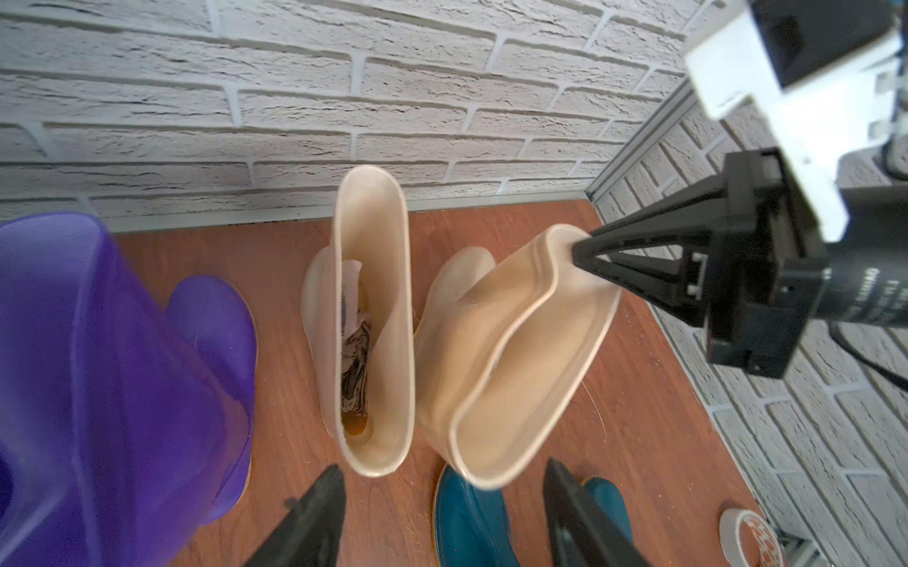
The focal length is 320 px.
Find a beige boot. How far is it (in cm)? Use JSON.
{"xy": [370, 233], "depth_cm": 23.0}
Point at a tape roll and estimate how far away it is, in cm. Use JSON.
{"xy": [736, 516], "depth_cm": 48.8}
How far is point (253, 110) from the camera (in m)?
0.366
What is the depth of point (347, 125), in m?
0.424
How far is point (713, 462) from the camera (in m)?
0.547
